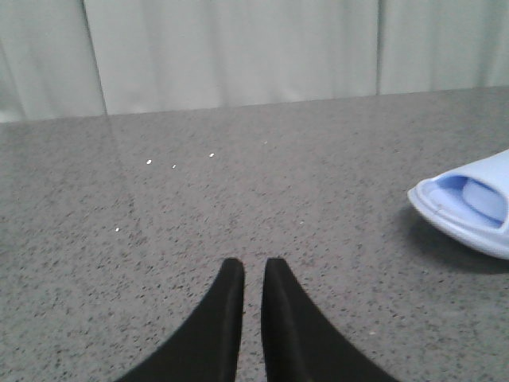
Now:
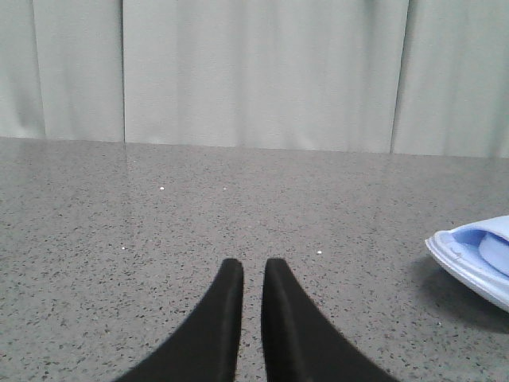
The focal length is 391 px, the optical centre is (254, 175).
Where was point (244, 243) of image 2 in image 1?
[235, 210]
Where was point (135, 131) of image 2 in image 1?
[115, 102]
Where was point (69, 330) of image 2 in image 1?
[75, 317]
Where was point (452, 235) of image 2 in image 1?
[436, 182]
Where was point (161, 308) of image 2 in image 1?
[159, 286]
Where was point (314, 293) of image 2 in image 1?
[304, 253]
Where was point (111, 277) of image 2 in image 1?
[109, 260]
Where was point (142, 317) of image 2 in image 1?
[142, 296]
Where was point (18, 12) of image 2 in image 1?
out of view
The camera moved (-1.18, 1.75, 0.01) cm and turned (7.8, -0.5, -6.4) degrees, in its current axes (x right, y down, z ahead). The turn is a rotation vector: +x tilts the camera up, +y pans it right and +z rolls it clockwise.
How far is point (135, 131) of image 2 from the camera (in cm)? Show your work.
In image 1: (115, 102)
Lens distortion: small
Corrected for the turn = (115, 102) rotated by (-7.8, 0.5, 6.4) degrees = (127, 142)
Parallax in y = 142 - 131 = 11 px
Pixels from centre = 142 - 175 = -33 px
Depth = (focal length * move down - pixels from centre * move ahead) / parallax = (391 * 1.75 - (-33) * 0.01) / 11 = (684.25 - (-0.33)) / 11 = 684.58 / 11 = 62.2 cm
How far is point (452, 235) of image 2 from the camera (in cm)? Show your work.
In image 1: (436, 182)
Lens distortion: small
Corrected for the turn = (436, 182) rotated by (-7.8, 0.5, 6.4) degrees = (438, 257)
Parallax in y = 257 - 235 = 22 px
Pixels from centre = 257 - 175 = 82 px
Depth = (focal length * move down - pixels from centre * move ahead) / parallax = (391 * 1.75 - 82 * 0.01) / 22 = (684.25 - 0.82) / 22 = 683.43 / 22 = 31.1 cm
